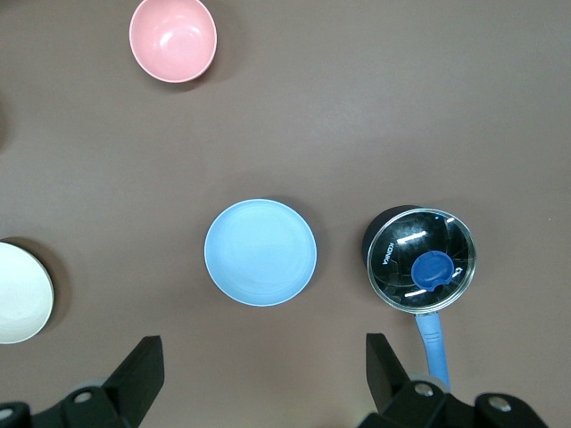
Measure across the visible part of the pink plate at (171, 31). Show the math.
Actual size ≈ 13.4 cm
Opposite edges: (130, 41), (216, 41)
Size in the image = 216 − 130 = 86 px
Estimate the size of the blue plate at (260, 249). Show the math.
Actual size ≈ 20.0 cm
Opposite edges: (204, 252), (316, 252)
Size in the image = 316 − 204 = 112 px
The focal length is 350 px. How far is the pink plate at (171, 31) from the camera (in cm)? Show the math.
Distance from the camera = focal length × actual size / size in the image = 350 × 13.4 / 86 = 54.5 cm
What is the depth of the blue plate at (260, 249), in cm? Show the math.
Distance from the camera = focal length × actual size / size in the image = 350 × 20.0 / 112 = 62.5 cm
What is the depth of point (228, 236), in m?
0.629
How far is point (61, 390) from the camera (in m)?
0.698
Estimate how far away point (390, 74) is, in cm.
57.5
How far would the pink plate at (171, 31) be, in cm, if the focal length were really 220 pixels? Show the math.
Distance from the camera = focal length × actual size / size in the image = 220 × 13.4 / 86 = 34.3 cm
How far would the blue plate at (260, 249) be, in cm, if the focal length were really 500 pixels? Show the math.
Distance from the camera = focal length × actual size / size in the image = 500 × 20.0 / 112 = 89.3 cm
